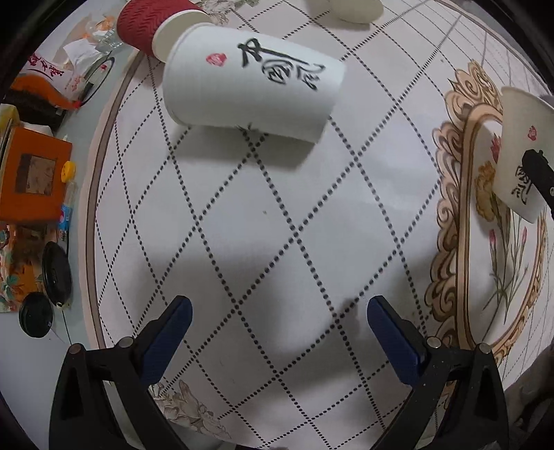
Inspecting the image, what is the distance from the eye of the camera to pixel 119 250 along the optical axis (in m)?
0.152

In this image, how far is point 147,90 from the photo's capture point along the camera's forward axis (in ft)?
0.485

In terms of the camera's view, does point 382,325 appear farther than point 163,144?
No

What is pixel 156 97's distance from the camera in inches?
5.75

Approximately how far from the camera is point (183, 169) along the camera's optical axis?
141 mm

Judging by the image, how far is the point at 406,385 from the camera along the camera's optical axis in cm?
11.9

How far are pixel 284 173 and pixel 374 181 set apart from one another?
5.9 centimetres

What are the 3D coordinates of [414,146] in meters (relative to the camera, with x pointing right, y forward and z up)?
(0.096, 0.118, 0.063)

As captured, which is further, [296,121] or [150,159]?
[150,159]

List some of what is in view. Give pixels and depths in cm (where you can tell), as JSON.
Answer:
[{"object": "held cup", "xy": [519, 155]}, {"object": "red cup", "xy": [152, 25]}, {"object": "calligraphy cup", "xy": [252, 84], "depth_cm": 7.9}, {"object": "tablecloth", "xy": [277, 242], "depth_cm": 13.2}]

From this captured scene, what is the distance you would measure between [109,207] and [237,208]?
0.442 feet

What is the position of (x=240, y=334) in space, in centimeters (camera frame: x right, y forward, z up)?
(-2.7, 13.7, -7.1)

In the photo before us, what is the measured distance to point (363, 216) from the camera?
125 mm

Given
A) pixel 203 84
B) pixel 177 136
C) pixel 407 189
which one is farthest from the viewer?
pixel 177 136

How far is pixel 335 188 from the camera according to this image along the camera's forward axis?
0.127 metres

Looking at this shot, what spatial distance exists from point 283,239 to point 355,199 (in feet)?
0.171

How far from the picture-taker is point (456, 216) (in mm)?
114

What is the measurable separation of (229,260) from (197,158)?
0.077 m
